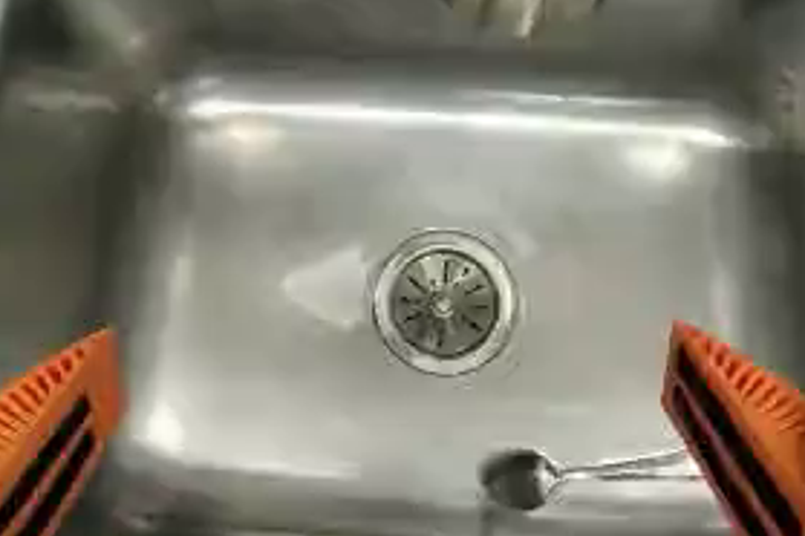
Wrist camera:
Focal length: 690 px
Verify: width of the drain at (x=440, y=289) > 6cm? yes
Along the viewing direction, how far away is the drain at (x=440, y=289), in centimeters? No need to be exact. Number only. 55
